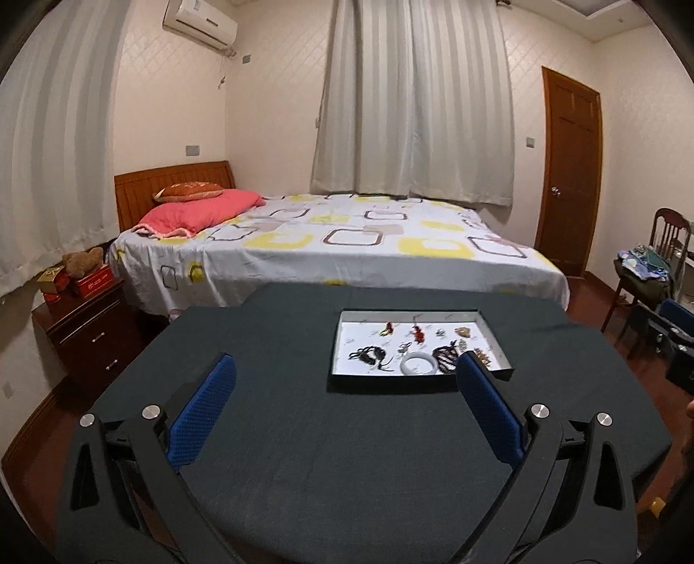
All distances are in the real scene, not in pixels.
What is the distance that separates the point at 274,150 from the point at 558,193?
8.618 feet

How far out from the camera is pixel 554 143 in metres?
1.628

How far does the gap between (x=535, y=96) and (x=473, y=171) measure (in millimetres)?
1076

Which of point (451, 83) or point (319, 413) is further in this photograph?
point (451, 83)

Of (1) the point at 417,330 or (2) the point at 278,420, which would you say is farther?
(1) the point at 417,330

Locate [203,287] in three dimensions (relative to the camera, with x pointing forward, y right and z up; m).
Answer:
(0.929, -0.555, -0.028)

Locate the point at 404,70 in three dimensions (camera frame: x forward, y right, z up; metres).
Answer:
(1.578, 0.448, 1.638)

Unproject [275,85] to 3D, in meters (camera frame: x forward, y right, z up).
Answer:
(1.837, -0.629, 1.720)

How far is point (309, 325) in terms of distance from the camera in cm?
59.4

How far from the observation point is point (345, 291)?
794 mm

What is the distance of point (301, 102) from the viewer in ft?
6.216

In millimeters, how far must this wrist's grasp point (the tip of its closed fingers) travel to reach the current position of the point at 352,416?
295

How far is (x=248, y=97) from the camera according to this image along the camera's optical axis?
6.217 ft

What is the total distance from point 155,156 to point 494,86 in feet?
8.637

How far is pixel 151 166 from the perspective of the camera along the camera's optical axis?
1317mm

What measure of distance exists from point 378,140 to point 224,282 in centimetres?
161.8

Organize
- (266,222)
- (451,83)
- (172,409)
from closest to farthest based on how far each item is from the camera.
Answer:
(172,409)
(266,222)
(451,83)

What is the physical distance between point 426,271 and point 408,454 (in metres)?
0.590

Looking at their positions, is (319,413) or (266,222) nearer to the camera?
(319,413)

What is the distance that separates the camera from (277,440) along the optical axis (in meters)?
0.325

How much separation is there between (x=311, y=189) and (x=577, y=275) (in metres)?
2.886

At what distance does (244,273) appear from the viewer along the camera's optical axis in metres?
0.893

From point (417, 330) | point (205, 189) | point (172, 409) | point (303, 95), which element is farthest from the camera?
point (303, 95)

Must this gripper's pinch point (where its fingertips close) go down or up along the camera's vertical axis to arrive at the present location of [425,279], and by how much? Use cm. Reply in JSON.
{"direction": "up", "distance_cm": 3.9}

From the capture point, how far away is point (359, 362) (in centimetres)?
48.2

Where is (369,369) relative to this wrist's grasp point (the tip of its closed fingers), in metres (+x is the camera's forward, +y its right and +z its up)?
(0.334, 0.040, -0.126)

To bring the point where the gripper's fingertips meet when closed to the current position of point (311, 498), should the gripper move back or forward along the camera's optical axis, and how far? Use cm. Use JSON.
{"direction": "forward", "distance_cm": 11.3}
